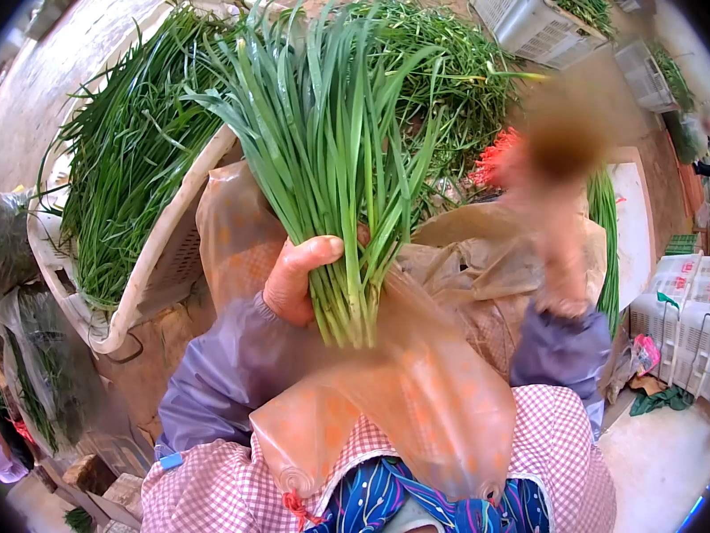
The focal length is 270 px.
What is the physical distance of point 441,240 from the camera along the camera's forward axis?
0.565 meters

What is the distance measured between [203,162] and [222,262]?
14.7cm

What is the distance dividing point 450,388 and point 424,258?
0.351 m

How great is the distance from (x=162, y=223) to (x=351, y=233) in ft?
0.897

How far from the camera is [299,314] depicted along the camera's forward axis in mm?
266

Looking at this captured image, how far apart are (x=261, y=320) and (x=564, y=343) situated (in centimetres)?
30.7

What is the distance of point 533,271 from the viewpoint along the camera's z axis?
0.327 meters

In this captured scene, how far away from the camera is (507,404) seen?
189 millimetres

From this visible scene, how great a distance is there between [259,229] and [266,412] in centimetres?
18.0

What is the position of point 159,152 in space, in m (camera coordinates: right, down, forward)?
(-0.330, -0.194, 0.344)

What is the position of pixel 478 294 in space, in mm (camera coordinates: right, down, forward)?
(185, 42, 378)

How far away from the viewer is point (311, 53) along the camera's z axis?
9.11 inches

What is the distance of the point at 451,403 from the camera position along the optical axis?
184 mm

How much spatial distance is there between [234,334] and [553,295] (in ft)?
1.026

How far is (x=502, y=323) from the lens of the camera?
0.343 m

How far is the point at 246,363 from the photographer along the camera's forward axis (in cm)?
22.4

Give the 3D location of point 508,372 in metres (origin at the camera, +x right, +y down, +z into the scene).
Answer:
(0.224, 0.154, 0.330)

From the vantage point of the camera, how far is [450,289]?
444 mm
